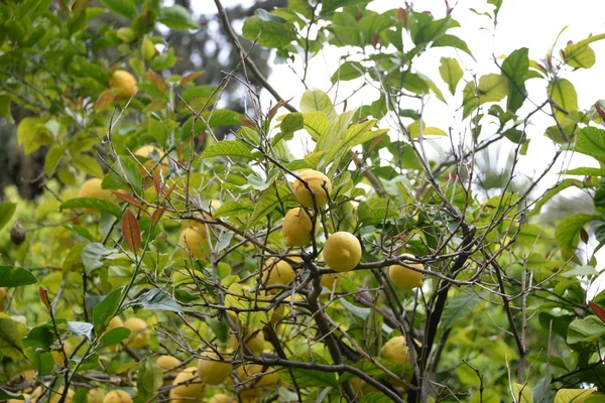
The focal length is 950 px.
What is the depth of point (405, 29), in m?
1.940
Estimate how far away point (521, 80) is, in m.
1.874
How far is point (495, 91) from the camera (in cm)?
190.7
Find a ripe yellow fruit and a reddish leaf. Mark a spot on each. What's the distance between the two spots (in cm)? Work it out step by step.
Ripe yellow fruit: at (342, 251), depth ≈ 136.0 cm
Reddish leaf: at (131, 231), depth ≈ 150.1 cm
Gap in the image plane ≈ 32.8 cm
Depth gap = 150.1 - 136.0 = 14.1 cm
Straight-line distance = sqrt(gap in the image plane^2 + depth gap^2) = sqrt(32.8^2 + 14.1^2) = 35.7 cm
